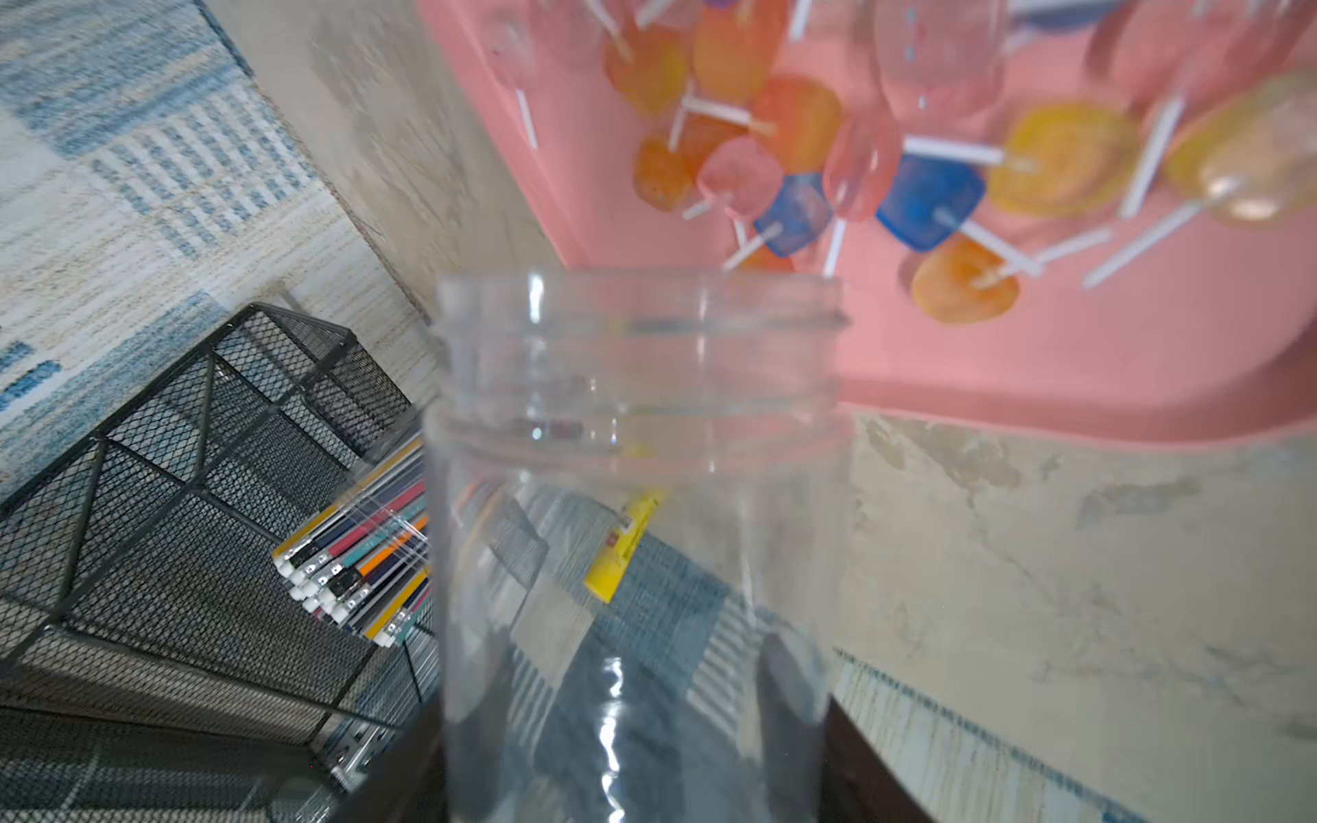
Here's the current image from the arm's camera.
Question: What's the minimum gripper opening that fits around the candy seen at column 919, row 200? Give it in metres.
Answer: 0.019 m

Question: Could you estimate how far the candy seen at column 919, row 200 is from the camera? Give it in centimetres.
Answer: 11.7 cm

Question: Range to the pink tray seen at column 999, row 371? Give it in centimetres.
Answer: 13.9 cm

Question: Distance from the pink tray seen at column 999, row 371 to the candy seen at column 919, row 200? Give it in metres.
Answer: 0.059 m

